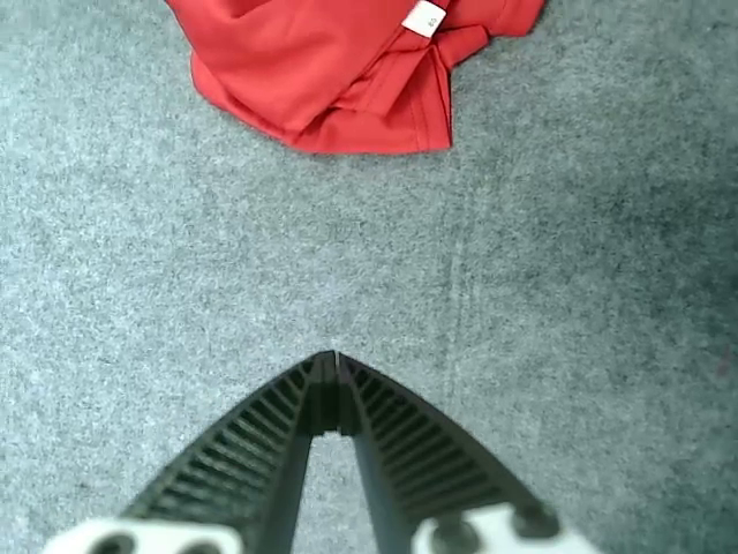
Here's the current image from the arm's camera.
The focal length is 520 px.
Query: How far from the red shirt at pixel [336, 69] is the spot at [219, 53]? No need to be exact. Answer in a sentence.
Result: The Euclidean distance from the spot at [219, 53] to the red shirt at pixel [336, 69] measures 7 cm.
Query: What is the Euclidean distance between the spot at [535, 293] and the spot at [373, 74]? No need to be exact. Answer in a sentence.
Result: A string stretched from the spot at [535, 293] to the spot at [373, 74] would measure 14 cm.
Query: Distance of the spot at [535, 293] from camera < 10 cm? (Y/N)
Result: N
